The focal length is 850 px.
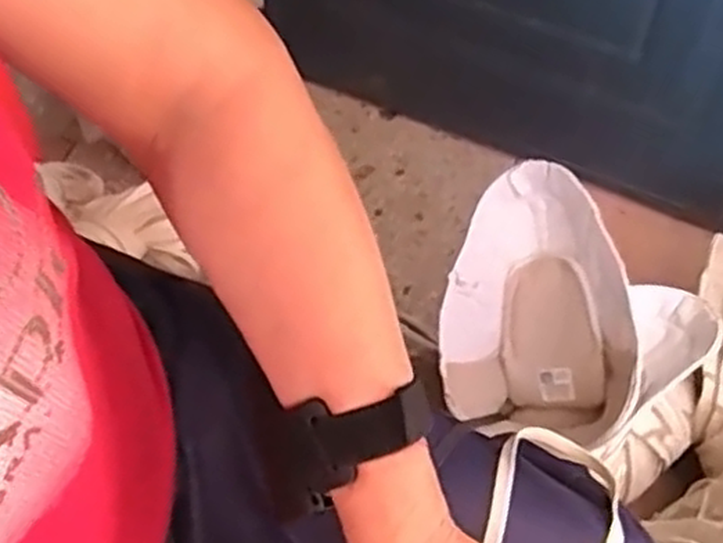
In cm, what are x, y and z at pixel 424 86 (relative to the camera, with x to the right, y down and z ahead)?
(7.7, -22.5, 102.4)

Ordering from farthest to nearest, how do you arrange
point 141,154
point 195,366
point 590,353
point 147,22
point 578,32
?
point 578,32
point 590,353
point 195,366
point 141,154
point 147,22

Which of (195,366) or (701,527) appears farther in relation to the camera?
(701,527)

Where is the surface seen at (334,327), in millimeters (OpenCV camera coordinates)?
(-10, 22, 333)

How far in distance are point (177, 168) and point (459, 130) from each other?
77.3 centimetres

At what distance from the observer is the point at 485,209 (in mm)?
644

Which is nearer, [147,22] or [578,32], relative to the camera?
[147,22]

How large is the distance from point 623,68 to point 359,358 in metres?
0.606

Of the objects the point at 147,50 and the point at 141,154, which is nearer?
the point at 147,50

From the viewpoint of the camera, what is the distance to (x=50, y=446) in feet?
0.843

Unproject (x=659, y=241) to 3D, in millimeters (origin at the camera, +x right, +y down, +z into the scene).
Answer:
(358, -36, 1006)

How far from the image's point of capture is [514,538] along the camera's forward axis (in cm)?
42.2

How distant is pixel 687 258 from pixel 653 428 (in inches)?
12.07

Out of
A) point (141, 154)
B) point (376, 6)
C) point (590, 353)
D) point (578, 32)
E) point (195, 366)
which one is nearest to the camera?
point (141, 154)

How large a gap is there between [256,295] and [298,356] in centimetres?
2.9

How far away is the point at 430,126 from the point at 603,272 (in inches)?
19.71

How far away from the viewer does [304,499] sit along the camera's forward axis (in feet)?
1.249

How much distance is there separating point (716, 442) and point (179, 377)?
1.766 feet

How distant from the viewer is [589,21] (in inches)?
31.66

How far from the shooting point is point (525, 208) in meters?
0.655

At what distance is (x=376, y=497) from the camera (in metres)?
0.329

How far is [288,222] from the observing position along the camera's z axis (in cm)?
32.2

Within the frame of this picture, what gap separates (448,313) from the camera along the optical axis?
64.8 cm
